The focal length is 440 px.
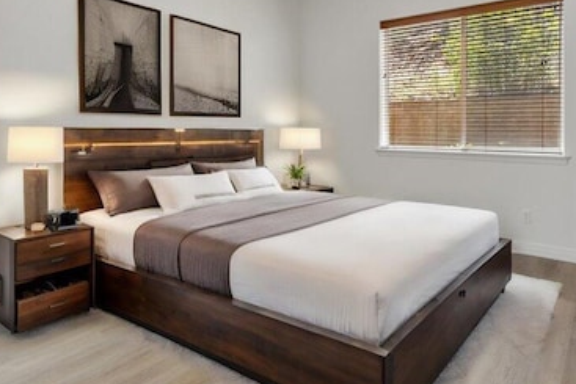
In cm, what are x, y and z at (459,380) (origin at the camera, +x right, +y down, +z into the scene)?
(84, 90, 224)

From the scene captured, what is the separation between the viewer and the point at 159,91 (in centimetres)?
397

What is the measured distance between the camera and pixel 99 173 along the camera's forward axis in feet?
11.3

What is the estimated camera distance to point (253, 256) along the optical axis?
2.26 m

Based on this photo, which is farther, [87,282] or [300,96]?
[300,96]

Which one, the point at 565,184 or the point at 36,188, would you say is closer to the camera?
the point at 36,188

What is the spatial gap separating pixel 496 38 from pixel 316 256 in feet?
10.5

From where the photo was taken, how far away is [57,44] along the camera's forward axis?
10.6 ft

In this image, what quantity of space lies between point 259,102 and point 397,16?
72.5 inches

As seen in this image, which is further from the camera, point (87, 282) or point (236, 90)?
point (236, 90)

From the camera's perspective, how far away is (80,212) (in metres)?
3.46

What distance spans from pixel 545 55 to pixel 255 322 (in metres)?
3.53

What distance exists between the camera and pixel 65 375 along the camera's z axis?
236 cm

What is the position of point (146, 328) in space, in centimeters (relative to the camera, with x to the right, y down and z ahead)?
(-86, 82, 285)

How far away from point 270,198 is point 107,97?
1.58 meters

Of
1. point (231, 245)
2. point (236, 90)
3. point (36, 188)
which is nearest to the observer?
point (231, 245)

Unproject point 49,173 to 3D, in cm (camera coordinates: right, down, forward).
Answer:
(-174, -16, 329)

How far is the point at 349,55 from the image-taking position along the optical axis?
5086 millimetres

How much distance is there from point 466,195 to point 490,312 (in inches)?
67.0

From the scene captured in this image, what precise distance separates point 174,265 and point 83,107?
1.67m

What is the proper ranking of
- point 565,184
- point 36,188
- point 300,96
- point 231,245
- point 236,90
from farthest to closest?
point 300,96, point 236,90, point 565,184, point 36,188, point 231,245

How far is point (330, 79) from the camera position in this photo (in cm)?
529

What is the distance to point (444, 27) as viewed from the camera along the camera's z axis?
14.3 ft
